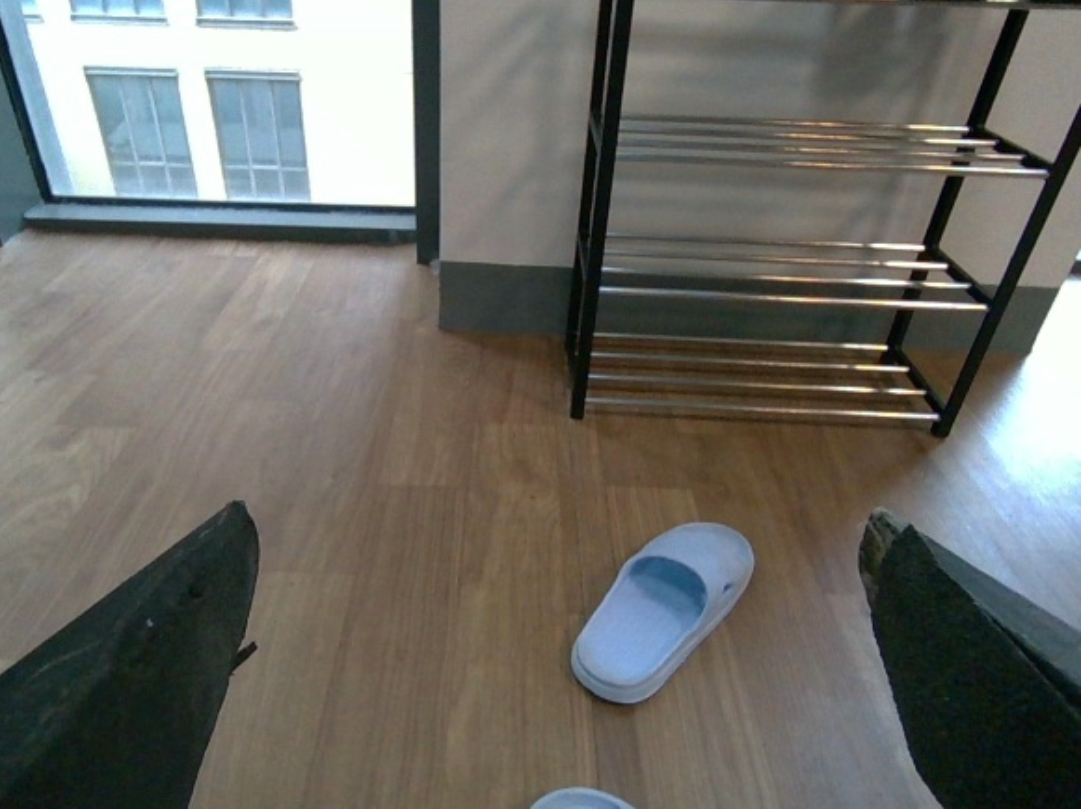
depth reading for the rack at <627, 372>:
42.1 in
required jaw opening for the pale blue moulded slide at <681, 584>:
3.7 in
